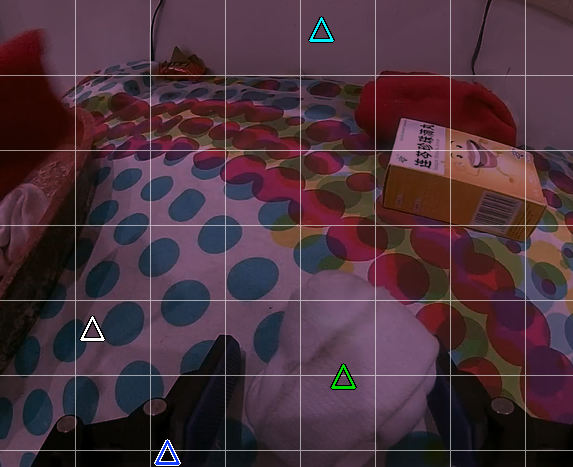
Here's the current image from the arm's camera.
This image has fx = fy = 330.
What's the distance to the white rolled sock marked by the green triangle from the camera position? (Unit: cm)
7.1 cm
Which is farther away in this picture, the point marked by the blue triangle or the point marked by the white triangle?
the point marked by the white triangle
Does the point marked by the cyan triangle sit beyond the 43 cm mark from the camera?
no
